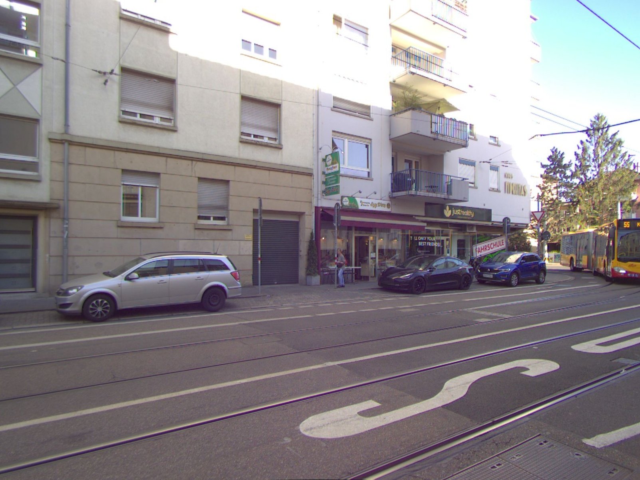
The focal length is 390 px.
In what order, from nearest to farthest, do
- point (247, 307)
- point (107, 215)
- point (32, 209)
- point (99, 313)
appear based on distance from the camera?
point (99, 313), point (247, 307), point (32, 209), point (107, 215)

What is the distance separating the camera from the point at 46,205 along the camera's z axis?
11.7 m

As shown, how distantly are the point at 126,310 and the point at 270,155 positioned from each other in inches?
326

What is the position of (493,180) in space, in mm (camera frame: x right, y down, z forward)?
(10870, -3575, 24677)

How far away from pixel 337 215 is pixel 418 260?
436 centimetres

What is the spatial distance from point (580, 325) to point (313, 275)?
1023 centimetres

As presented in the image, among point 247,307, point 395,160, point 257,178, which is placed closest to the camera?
point 247,307

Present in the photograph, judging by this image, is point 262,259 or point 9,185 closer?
point 9,185

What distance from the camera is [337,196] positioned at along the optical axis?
1774cm

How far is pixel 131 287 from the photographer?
30.9 ft

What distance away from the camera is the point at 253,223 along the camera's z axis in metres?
15.8

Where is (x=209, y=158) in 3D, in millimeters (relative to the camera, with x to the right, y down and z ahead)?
(-4035, -2856, 14447)

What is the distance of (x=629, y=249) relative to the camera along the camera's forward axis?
2234 cm

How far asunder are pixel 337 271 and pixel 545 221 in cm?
5384

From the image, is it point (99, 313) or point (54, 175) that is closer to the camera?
point (99, 313)

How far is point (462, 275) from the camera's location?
16.7m

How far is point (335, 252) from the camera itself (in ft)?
50.8

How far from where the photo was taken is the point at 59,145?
1192 centimetres

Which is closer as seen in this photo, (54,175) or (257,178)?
(54,175)

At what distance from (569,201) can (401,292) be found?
57.0m

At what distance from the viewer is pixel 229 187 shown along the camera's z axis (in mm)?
14888

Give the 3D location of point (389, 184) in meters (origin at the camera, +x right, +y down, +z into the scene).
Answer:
(3.73, -2.87, 21.06)

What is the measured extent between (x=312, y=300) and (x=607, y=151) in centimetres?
5848
